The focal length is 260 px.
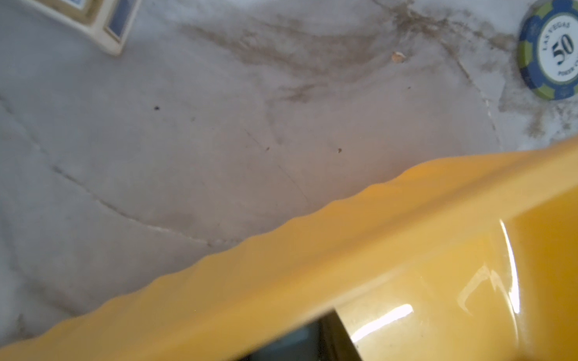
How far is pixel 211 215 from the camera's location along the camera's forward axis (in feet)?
0.305

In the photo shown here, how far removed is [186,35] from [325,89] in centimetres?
5.0

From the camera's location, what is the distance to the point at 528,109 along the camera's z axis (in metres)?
0.115

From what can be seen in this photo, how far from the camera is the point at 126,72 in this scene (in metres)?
0.082

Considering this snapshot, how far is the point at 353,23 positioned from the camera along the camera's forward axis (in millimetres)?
95

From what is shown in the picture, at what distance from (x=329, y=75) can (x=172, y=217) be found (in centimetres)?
7.3

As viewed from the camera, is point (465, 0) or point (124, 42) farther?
point (465, 0)

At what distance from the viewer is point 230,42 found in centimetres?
8.8

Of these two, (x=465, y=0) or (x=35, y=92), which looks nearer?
(x=35, y=92)

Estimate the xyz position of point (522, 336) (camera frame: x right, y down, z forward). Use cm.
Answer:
(10.4, 6.5, 12.2)

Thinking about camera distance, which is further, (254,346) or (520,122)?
(520,122)

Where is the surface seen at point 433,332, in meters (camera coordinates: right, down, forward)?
(0.062, 0.061, 0.117)

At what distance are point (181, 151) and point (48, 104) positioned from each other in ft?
0.133

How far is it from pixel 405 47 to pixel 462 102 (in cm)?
3.3

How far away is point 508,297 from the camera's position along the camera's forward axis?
0.121m

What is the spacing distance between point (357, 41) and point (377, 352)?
118mm

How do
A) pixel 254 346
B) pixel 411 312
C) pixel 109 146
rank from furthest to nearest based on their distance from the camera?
pixel 411 312 → pixel 109 146 → pixel 254 346

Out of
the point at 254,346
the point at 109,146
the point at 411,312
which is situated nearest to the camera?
the point at 254,346

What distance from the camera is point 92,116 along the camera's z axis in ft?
0.270

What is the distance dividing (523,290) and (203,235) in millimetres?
138

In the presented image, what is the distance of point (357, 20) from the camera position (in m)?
0.096

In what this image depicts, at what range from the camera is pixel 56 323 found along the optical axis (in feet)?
0.286

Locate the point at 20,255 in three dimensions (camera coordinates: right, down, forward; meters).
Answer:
(-0.085, 0.022, 0.083)
